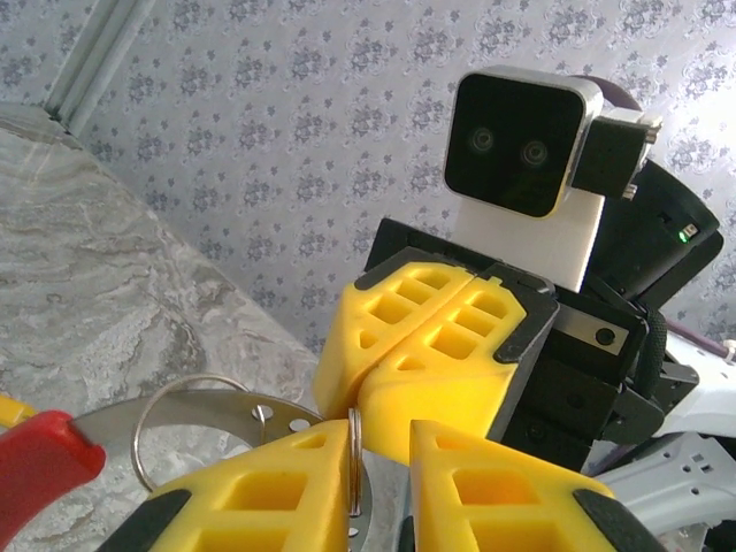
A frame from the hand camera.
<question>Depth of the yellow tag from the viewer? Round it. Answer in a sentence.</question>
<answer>Along the camera's viewing axis, the yellow tag is 33 cm out.</answer>
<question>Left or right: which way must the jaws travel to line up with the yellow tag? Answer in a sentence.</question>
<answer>The lateral correction needed for the yellow tag is to the left.</answer>
